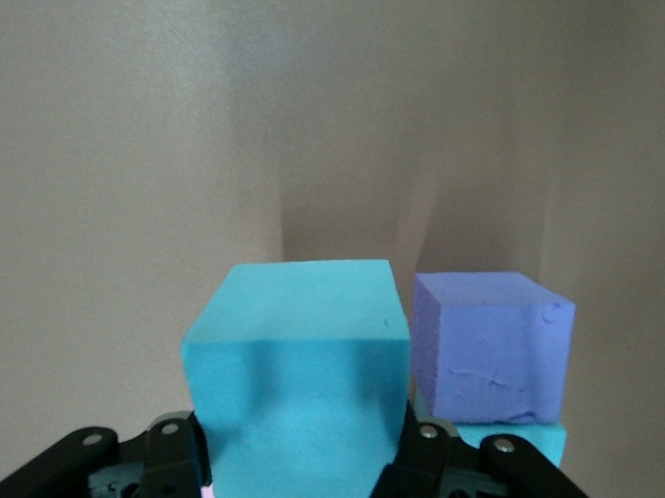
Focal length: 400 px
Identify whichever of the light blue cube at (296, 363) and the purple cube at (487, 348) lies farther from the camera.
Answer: Looks like the purple cube.
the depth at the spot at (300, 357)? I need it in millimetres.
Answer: I'd say 107 millimetres.
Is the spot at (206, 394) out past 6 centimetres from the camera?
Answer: Yes.
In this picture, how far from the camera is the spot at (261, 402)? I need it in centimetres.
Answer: Roughly 11 centimetres.
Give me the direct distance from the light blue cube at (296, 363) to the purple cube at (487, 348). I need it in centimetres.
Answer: Straight line: 11 centimetres.
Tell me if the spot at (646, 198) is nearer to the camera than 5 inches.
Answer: No.
